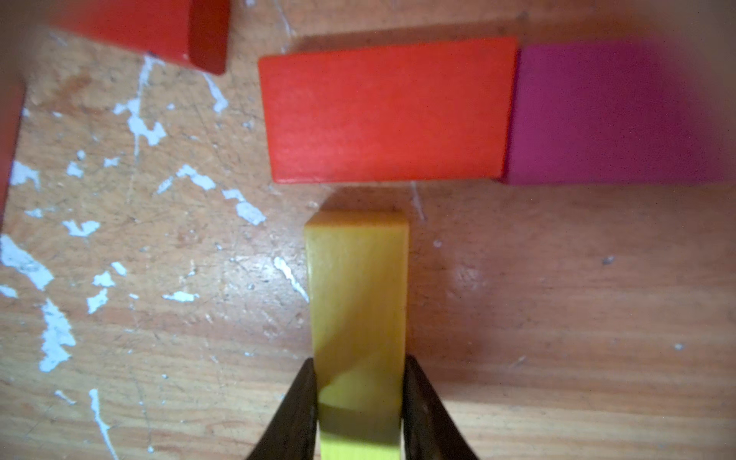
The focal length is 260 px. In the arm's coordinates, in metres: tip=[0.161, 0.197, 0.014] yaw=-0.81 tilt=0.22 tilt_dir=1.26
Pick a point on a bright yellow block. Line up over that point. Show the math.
Bright yellow block: pixel (356, 243)
Spot straight below the gripper: (362, 372)
Offset right in the image: about -0.001 m
Offset up in the image: about 0.051 m
Image right, in the arm's axes = (cos(yaw), sin(yaw)) = (cos(-0.81), sin(-0.81)) = (0.689, -0.724)
Image up, in the arm's axes = (-sin(yaw), cos(yaw)) = (0.724, 0.689)
Move = offset right * image right + offset up * image up = -0.001 * (0.689, -0.724) + 0.051 * (0.724, 0.689) = (0.036, 0.036) m
New position = tip + move = (0.161, 0.197) + (0.036, 0.036) = (0.197, 0.233) m
Length of the move = sqrt(0.036^2 + 0.036^2) = 0.051 m
Already lined up (within 0.02 m)? 0.051 >= 0.02, so no
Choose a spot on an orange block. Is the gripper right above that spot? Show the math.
Orange block: pixel (402, 112)
Spot straight below the gripper: (362, 372)
Offset right in the image: about 0.010 m
Offset up in the image: about 0.082 m
Image right, in the arm's axes = (cos(yaw), sin(yaw)) = (cos(-0.81), sin(-0.81)) = (0.689, -0.724)
Image up, in the arm's axes = (-sin(yaw), cos(yaw)) = (0.724, 0.689)
Move = offset right * image right + offset up * image up = 0.010 * (0.689, -0.724) + 0.082 * (0.724, 0.689) = (0.066, 0.049) m
New position = tip + move = (0.161, 0.197) + (0.066, 0.049) = (0.227, 0.246) m
Length of the move = sqrt(0.066^2 + 0.049^2) = 0.082 m
Lined up (within 0.02 m)? 0.082 >= 0.02, so no
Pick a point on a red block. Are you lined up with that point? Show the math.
Red block: pixel (177, 29)
Spot straight below the gripper: (362, 372)
Offset right in the image: about -0.043 m
Offset up in the image: about 0.099 m
Image right, in the arm's axes = (cos(yaw), sin(yaw)) = (cos(-0.81), sin(-0.81)) = (0.689, -0.724)
Image up, in the arm's axes = (-sin(yaw), cos(yaw)) = (0.724, 0.689)
Move = offset right * image right + offset up * image up = -0.043 * (0.689, -0.724) + 0.099 * (0.724, 0.689) = (0.042, 0.099) m
New position = tip + move = (0.161, 0.197) + (0.042, 0.099) = (0.203, 0.296) m
Length of the move = sqrt(0.042^2 + 0.099^2) = 0.108 m
Lined up (within 0.02 m)? 0.108 >= 0.02, so no
